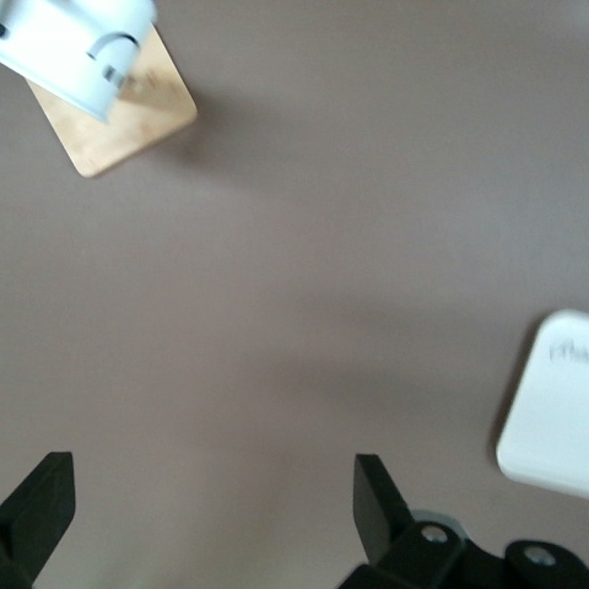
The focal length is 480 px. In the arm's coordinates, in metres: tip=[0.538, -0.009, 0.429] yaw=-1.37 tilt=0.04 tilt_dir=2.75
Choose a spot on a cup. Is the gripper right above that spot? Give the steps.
Cup: at (75, 48)
Where the gripper would land: (243, 308)
Error right in the picture ≈ -0.092 m
Error up in the picture ≈ 0.203 m
Picture right, in the arm's axes = (cos(yaw), sin(yaw)) = (cos(-1.37), sin(-1.37)) = (0.199, -0.980)
Picture up, in the arm's axes = (-sin(yaw), cos(yaw)) = (0.980, 0.199)
Move = error right × picture right + error up × picture up = -0.092 × (0.199, -0.980) + 0.203 × (0.980, 0.199) = (0.181, 0.131) m
New position = tip + move = (0.538, -0.009) + (0.181, 0.131) = (0.719, 0.122) m
Distance to move = √(0.181² + 0.131²) = 0.223 m
Lined up (within 0.02 m)? 0.223 ≥ 0.02, so no
